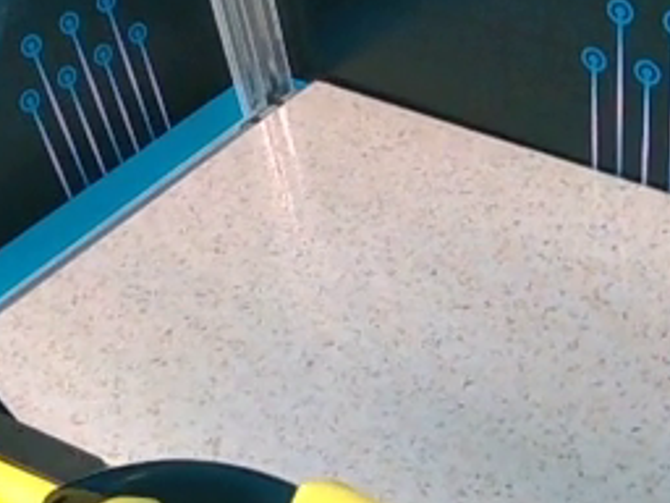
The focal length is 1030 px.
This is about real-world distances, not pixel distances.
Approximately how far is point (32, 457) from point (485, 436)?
1.518 ft

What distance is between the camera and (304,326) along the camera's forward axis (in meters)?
0.661

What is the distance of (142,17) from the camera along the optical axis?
2.689 ft

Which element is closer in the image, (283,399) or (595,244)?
(283,399)

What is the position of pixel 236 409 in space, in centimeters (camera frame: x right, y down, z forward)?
(-6.0, 9.4, 61.8)

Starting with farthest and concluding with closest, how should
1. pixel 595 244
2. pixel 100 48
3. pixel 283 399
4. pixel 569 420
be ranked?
pixel 100 48 > pixel 595 244 > pixel 283 399 > pixel 569 420

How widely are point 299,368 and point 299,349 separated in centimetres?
1.5

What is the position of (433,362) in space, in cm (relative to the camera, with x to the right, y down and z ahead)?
(5.6, 6.5, 62.1)

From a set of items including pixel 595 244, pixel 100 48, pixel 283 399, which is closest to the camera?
pixel 283 399

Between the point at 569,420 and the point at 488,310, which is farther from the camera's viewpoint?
the point at 488,310

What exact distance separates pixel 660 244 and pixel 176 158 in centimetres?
39.0

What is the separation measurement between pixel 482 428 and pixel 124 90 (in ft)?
1.396

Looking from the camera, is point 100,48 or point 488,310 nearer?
point 488,310

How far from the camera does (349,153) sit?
2.617 ft

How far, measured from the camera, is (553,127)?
2.429 ft

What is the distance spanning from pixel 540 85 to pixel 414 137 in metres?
0.112

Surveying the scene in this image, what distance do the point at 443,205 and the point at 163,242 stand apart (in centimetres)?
20.4

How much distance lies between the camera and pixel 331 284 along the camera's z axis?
2.256 ft

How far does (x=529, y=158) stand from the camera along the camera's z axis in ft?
2.473

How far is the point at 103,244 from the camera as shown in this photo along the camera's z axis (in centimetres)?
76.1

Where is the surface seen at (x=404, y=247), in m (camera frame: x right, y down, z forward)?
(0.045, -0.003, 0.703)

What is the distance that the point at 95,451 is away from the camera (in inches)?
23.99

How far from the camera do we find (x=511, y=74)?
0.739 metres
